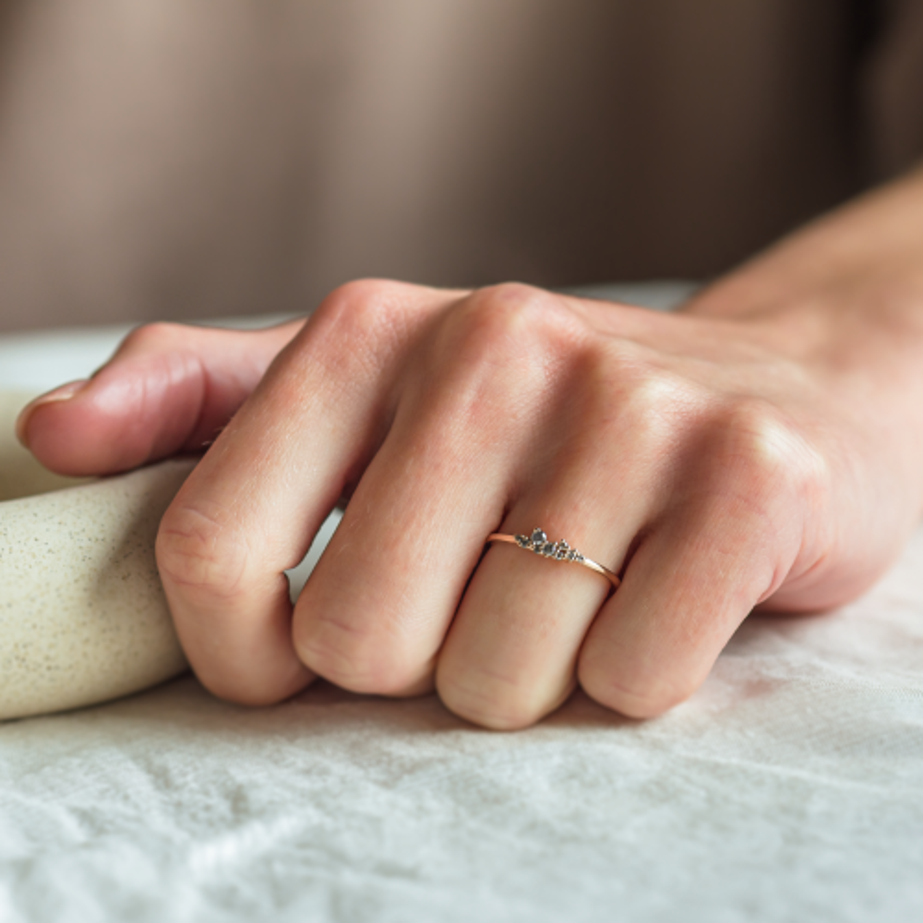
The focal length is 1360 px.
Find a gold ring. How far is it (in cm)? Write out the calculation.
Position in the image: (554, 551)
Edges: (491, 532), (621, 582)
Size in pixels = √((621 − 491)² + (582 − 532)²) = 139 px
Real size ≈ 1.8 cm
Depth = focal length × real size ÷ size in pixels = 1360 × 1.8 ÷ 139 = 17.6 cm
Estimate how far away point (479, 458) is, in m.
0.18
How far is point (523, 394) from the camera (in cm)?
18.6
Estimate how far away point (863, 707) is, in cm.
17.3
